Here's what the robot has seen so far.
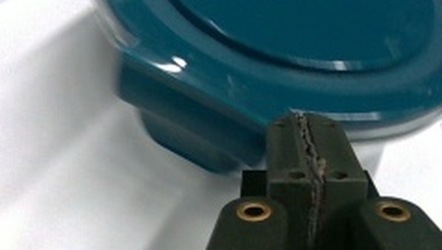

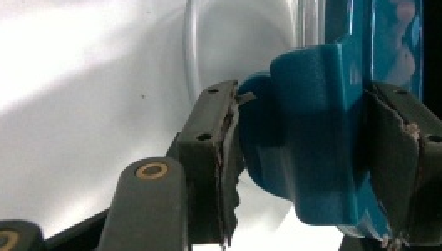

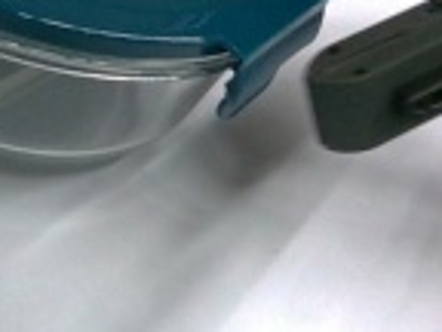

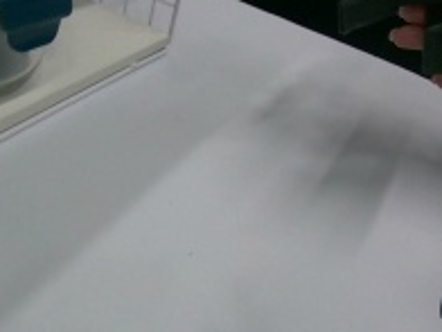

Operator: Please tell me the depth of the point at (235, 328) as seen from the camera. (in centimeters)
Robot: 21.4
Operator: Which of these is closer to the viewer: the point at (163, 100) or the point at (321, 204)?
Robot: point at (321, 204)
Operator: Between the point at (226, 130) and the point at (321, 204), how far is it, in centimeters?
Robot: 8.6
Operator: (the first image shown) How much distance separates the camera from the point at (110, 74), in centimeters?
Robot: 20.0
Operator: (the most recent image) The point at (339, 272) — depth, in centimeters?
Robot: 26.5
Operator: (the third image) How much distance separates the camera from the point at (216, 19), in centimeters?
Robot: 17.3
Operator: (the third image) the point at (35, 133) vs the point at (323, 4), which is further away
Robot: point at (323, 4)
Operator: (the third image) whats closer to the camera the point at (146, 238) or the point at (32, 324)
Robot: point at (32, 324)
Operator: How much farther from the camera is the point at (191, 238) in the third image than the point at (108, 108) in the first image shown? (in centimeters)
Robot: 3.4
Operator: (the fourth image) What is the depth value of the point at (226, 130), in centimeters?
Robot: 35.0
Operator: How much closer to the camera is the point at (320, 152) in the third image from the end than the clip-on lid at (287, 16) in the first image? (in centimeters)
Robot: 4.7
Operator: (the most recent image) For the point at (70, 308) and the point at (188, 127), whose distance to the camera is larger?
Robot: point at (188, 127)
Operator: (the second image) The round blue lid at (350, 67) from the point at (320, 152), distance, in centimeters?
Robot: 2.4
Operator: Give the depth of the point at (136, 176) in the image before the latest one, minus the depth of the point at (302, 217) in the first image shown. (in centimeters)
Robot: 15.0
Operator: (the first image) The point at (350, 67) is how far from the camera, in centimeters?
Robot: 13.2
